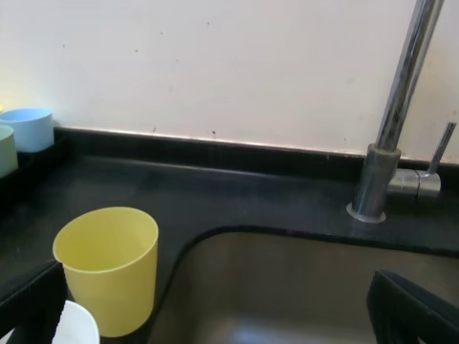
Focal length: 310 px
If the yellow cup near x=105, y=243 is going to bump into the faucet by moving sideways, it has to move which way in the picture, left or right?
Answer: right
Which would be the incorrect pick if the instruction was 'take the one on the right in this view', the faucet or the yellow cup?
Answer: the yellow cup
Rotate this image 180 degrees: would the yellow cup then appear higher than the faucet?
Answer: yes
